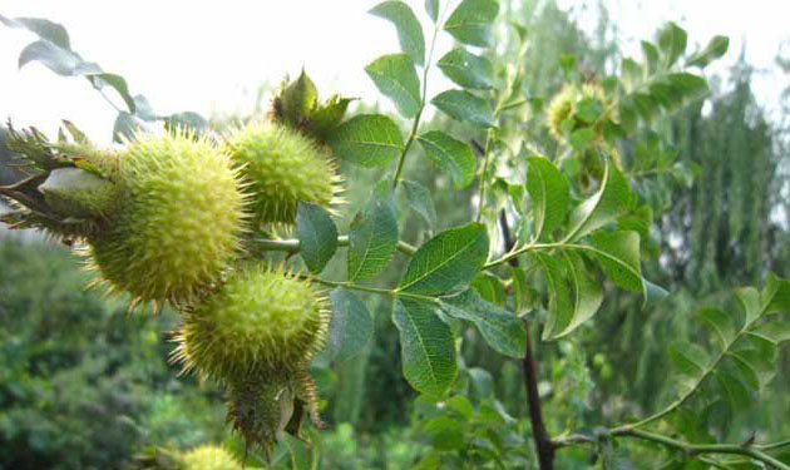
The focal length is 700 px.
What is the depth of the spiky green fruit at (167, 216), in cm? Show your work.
Edge pixels: (167, 130), (167, 302)
Real span ≈ 3.3 cm
Apparent span = 302 − 130 = 172 px
Depth = focal length × real span ÷ apparent span = 700 × 3.3 ÷ 172 = 13.4 cm
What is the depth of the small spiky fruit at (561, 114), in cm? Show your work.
Edge pixels: (573, 84), (549, 133)
Real span ≈ 2.1 cm
Apparent span = √((573 − 549)² + (133 − 84)²) = 55 px
Depth = focal length × real span ÷ apparent span = 700 × 2.1 ÷ 55 = 26.7 cm
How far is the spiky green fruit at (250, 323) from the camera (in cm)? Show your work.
Edge pixels: (182, 322), (329, 322)
Real span ≈ 2.9 cm
Apparent span = 329 − 182 = 147 px
Depth = focal length × real span ÷ apparent span = 700 × 2.9 ÷ 147 = 13.8 cm
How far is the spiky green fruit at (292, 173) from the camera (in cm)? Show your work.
Edge pixels: (255, 121), (292, 224)
Real span ≈ 2.4 cm
Apparent span = √((292 − 255)² + (224 − 121)²) = 109 px
Depth = focal length × real span ÷ apparent span = 700 × 2.4 ÷ 109 = 15.4 cm
